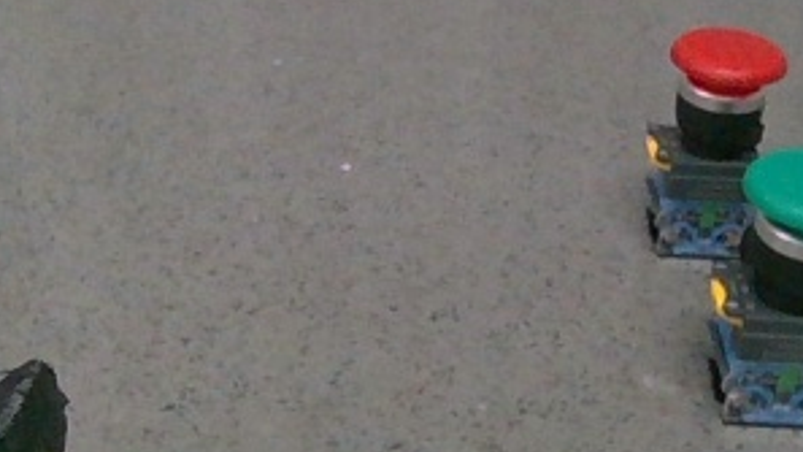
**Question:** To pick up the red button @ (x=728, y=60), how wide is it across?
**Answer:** My estimate is 3.5 cm.

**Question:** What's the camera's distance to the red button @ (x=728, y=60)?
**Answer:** I'd estimate 35.0 cm.

